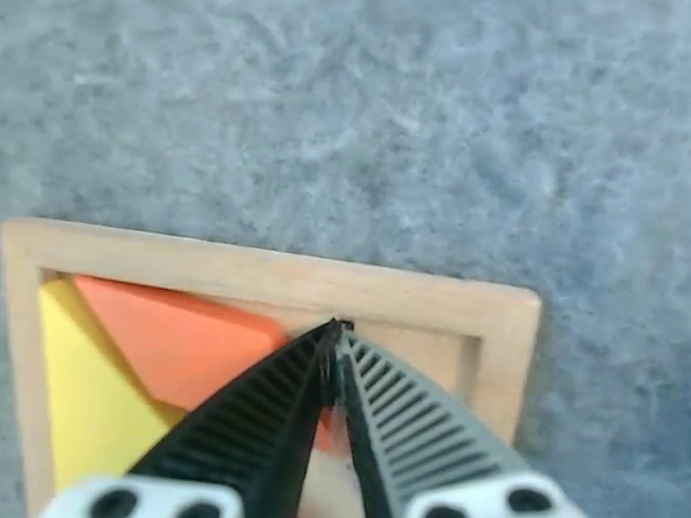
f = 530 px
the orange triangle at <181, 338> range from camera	0.126 metres
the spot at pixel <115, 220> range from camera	0.129 metres
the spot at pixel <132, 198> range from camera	0.126 metres
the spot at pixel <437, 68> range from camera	0.104 metres
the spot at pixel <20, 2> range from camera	0.118 metres
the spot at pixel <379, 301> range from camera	0.115 metres
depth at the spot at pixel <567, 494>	0.125 metres
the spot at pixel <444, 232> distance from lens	0.113 metres
